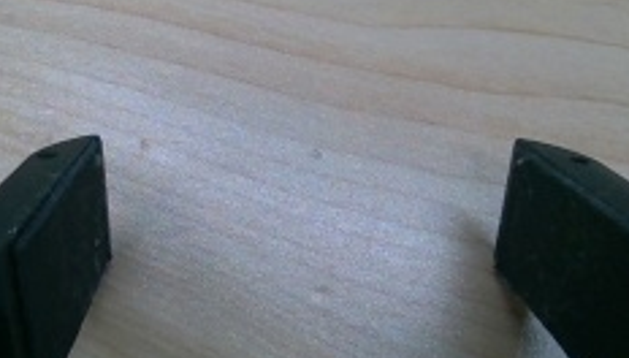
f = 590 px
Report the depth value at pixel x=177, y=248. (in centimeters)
approximately 10.4 cm
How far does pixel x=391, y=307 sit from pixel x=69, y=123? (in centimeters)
approximately 7.1 cm
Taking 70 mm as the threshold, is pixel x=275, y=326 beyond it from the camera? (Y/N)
Y
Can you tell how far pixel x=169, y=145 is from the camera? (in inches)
approximately 4.4 in
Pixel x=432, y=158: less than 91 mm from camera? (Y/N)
N
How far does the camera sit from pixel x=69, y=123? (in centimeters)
approximately 11.3 cm
